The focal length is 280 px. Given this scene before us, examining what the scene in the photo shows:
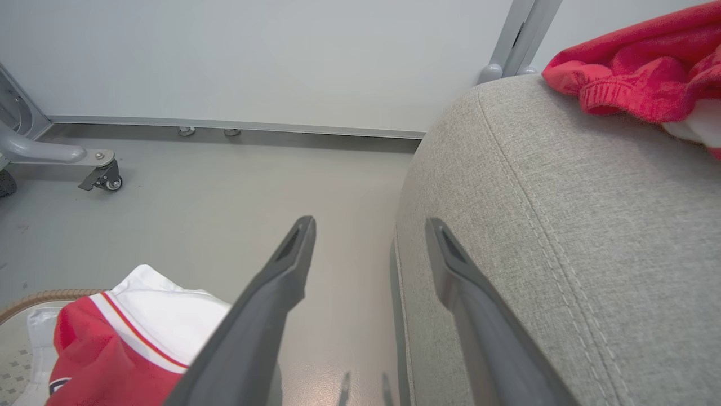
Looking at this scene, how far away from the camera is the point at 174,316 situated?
0.950 feet

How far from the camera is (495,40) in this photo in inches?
18.64

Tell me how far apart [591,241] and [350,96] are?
497 mm

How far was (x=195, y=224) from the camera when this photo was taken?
529 millimetres

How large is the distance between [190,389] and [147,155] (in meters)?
0.765

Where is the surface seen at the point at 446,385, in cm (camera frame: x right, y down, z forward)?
(6.2, 12.9, 19.1)

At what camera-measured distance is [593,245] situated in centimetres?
14.3

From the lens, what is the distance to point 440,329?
0.210 m

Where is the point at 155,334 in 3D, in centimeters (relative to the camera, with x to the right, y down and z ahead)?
(-21.2, 13.7, 27.9)

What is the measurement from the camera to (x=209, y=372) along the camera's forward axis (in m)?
0.056

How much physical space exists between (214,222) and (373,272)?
320 mm

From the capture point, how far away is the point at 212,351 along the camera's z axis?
60mm

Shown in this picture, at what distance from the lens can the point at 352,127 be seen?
61.7cm

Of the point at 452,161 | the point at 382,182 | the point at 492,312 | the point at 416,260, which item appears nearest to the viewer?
the point at 492,312

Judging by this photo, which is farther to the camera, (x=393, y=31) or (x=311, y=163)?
(x=311, y=163)

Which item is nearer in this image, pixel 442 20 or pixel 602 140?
pixel 602 140

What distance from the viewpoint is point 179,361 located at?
27.3 centimetres

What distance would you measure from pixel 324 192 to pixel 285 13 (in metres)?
0.327

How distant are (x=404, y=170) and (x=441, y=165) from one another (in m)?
0.402

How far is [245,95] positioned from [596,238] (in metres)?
0.597

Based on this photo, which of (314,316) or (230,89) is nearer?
(314,316)

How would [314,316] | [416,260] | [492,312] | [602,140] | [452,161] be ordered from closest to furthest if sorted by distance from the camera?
[492,312] → [602,140] → [452,161] → [416,260] → [314,316]

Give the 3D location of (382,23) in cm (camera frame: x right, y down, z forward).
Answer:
(3.8, -29.8, 45.7)
